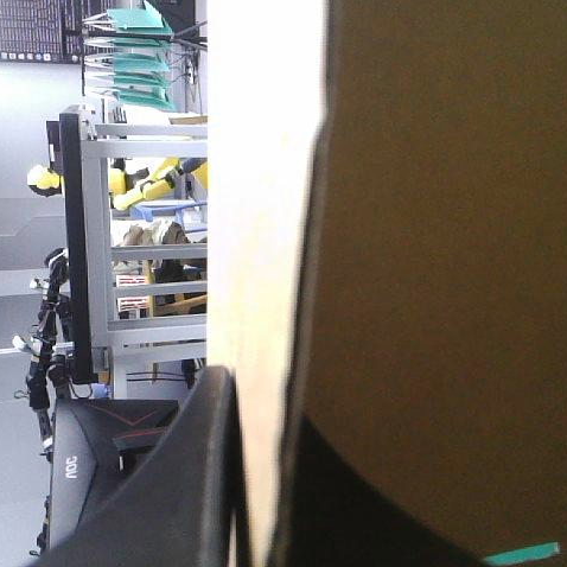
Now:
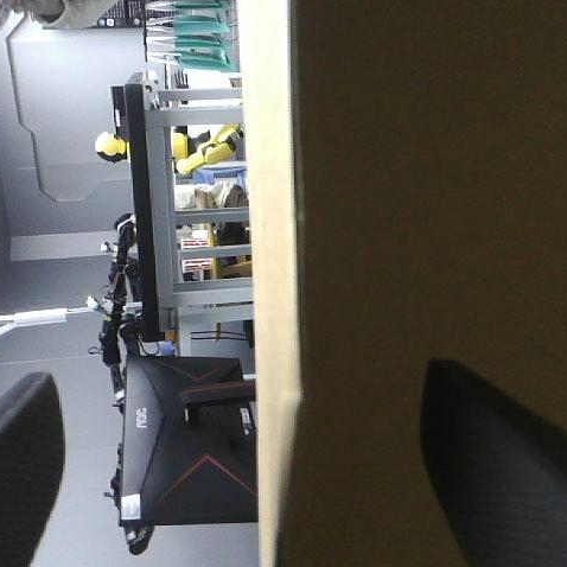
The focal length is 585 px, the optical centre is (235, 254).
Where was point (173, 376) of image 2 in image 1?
[107, 421]
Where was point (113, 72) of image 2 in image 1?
[48, 108]
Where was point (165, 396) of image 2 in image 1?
[97, 443]
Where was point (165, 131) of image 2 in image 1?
[102, 162]
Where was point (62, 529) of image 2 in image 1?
out of view
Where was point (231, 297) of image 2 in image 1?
[169, 335]
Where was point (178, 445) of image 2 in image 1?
[110, 496]
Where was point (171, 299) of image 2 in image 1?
[105, 338]
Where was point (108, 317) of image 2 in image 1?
[36, 358]
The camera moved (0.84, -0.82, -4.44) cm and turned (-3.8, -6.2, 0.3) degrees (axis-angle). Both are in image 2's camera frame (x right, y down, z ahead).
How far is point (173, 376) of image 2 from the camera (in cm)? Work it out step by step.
Match in image 1: (107, 421)
Lens distortion: small
Without the rotation = (107, 421) rotated by (3.8, 6.2, -0.3) degrees = (174, 378)
Disparity in y = 378 - 376 = 2 px, too small to triangulate
Estimated depth ≈ 201.4 cm
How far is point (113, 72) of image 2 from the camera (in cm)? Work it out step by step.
Match in image 1: (48, 108)
Lens distortion: small
Without the rotation = (48, 108) rotated by (3.8, 6.2, -0.3) degrees = (112, 72)
Disparity in x = 112 - 113 = -1 px, too small to triangulate
Estimated depth ≈ 572.5 cm
